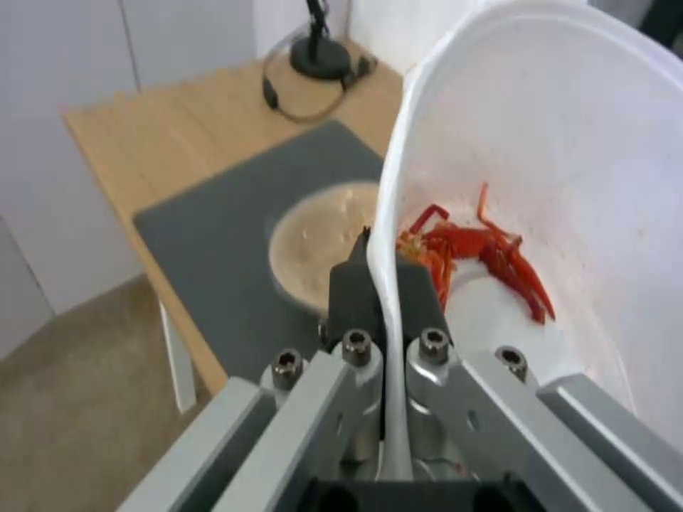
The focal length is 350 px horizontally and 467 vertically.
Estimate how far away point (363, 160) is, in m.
0.62
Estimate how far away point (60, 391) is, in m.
1.00
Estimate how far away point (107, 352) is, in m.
1.08
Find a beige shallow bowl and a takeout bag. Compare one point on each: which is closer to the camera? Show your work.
Beige shallow bowl: pixel (316, 233), depth ~ 44.0 cm
Takeout bag: pixel (541, 100), depth ~ 20.0 cm
Comparison: 20.0 < 44.0
Closer to the camera: takeout bag
